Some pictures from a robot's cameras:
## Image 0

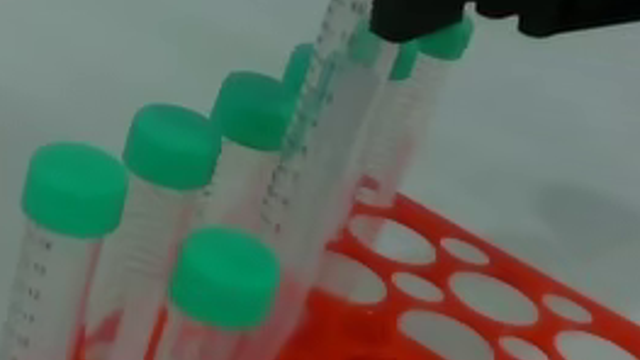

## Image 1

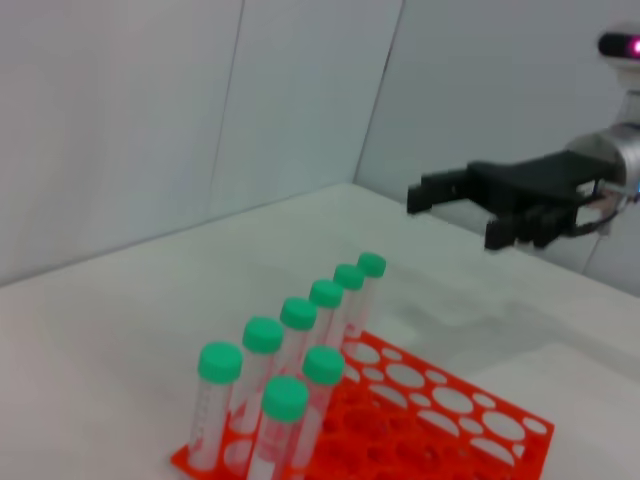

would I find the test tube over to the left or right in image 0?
left
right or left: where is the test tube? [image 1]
left
